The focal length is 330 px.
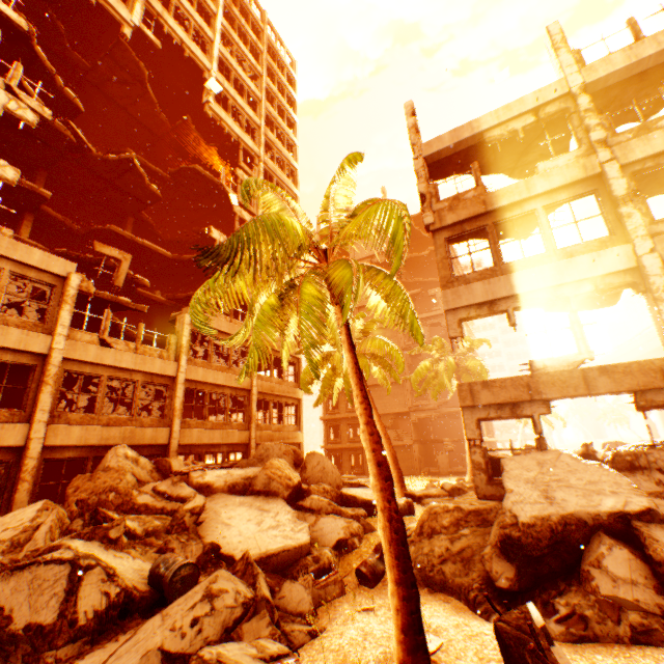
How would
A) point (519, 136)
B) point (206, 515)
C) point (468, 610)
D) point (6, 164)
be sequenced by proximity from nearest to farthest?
point (468, 610), point (206, 515), point (519, 136), point (6, 164)

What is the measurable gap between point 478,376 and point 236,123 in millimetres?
24770

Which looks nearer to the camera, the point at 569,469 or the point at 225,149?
the point at 569,469

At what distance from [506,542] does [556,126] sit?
13.2 meters

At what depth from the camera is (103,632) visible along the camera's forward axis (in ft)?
15.1

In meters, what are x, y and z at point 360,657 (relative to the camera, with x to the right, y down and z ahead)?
(0.39, 4.47, 4.56)

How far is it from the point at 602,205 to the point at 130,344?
1732cm

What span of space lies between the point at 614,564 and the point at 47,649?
25.2 feet

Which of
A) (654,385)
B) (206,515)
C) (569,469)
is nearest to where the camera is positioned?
(569,469)

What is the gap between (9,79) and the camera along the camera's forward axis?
40.5 feet

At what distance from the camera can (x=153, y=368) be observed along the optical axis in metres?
14.7

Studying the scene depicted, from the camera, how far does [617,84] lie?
10375mm

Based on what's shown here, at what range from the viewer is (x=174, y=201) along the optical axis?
1027 inches

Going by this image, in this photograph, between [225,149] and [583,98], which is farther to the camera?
[225,149]

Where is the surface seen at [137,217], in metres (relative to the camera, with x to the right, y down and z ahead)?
(-13.65, -8.04, 23.30)

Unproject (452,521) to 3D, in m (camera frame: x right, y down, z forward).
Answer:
(2.87, 4.49, 7.88)

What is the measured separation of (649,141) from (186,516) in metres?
15.6

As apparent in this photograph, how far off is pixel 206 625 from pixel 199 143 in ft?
93.0

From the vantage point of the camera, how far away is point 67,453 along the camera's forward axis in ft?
37.7

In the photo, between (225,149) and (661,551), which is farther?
(225,149)

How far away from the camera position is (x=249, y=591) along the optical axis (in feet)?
15.2

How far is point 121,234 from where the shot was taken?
2023 centimetres

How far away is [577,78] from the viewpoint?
1028 cm
